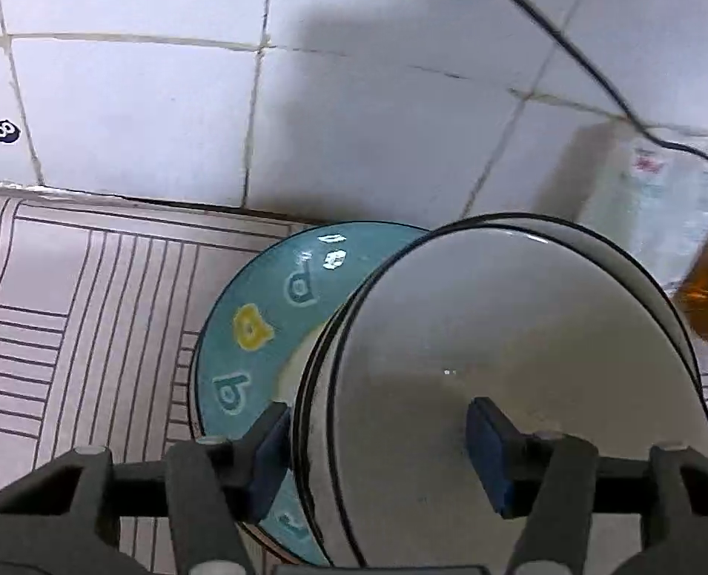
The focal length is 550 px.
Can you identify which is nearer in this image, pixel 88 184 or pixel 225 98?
pixel 225 98

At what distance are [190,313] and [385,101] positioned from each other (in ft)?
0.560

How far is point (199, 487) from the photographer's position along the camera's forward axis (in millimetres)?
84

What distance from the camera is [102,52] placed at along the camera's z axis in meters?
0.273

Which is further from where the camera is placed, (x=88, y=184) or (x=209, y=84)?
(x=88, y=184)

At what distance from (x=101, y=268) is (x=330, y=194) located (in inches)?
6.32

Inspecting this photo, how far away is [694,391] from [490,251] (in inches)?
2.92

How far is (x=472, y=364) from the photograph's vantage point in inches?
6.15

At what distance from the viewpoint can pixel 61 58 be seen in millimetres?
273

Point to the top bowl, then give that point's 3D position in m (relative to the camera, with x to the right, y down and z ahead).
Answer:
[511, 378], at (0.047, 0.027, 0.159)

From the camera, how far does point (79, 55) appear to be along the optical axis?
0.273 metres

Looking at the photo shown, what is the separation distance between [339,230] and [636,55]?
0.668ft

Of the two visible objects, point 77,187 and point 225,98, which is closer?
point 225,98

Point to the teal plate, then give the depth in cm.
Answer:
[252, 333], 28.8 cm

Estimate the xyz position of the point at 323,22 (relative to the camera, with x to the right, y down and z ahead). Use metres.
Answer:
(-0.017, -0.138, 0.267)

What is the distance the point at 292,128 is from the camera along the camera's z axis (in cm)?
32.7

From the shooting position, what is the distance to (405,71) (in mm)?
293

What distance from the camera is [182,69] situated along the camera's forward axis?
28.8cm

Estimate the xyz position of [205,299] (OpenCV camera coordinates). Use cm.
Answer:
(-9.1, 0.7, 33.5)
